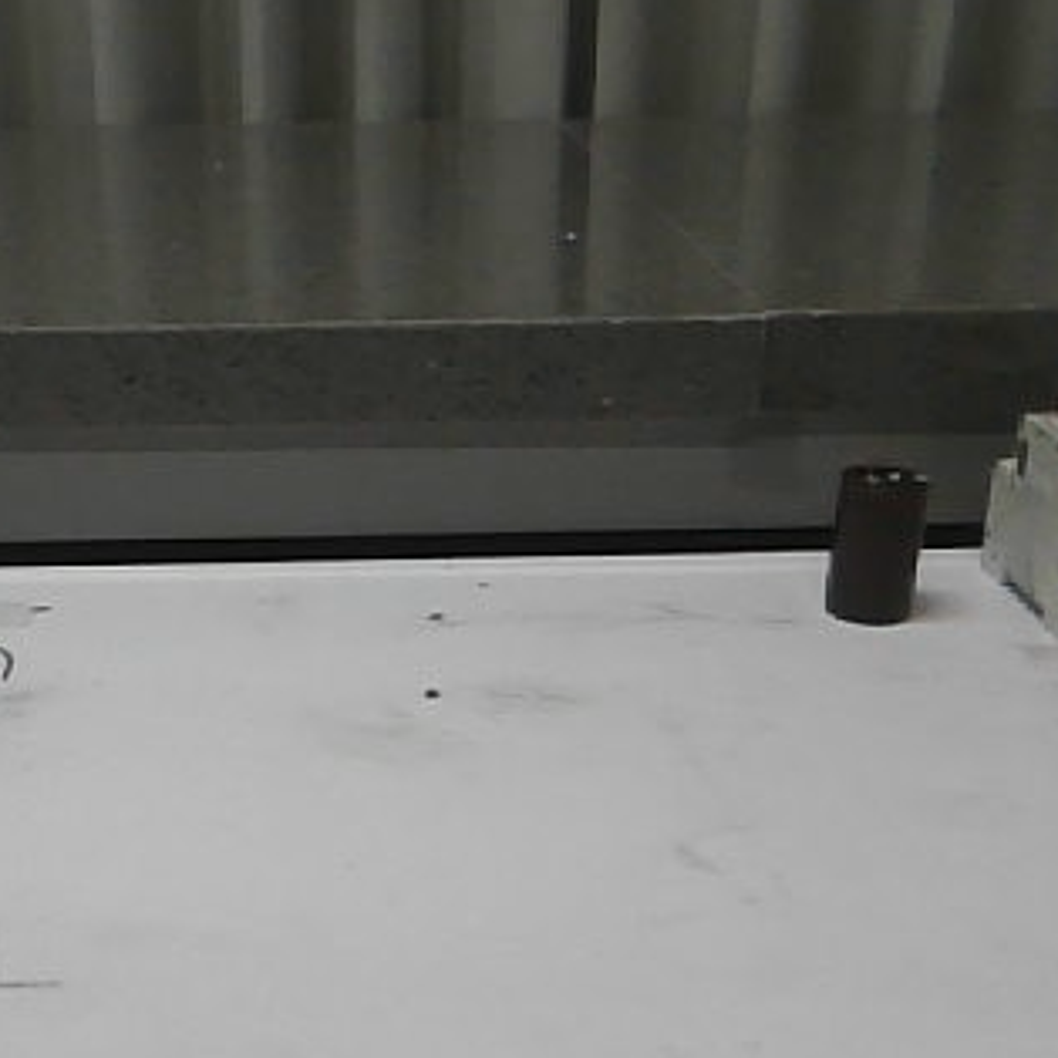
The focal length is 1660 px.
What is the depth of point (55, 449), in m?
0.65
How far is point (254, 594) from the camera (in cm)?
63.4
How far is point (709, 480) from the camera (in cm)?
65.6
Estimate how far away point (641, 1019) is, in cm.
38.7
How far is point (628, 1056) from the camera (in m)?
0.38
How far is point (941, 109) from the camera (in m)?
1.22
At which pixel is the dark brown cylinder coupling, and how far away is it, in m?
(874, 550), 0.578 m
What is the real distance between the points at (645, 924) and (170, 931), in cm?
12.2
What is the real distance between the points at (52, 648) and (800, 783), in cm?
26.2
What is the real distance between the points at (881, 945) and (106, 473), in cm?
36.3
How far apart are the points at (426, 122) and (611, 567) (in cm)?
72.6
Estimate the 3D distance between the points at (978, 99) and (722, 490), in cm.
80.7
